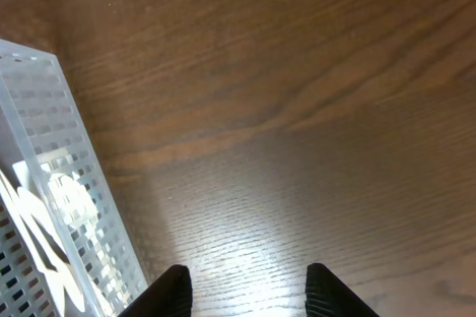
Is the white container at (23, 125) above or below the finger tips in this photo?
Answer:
above
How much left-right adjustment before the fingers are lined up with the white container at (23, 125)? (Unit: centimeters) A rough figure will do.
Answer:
14 cm left
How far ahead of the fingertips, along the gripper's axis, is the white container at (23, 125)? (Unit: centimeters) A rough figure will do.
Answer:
about 13 cm
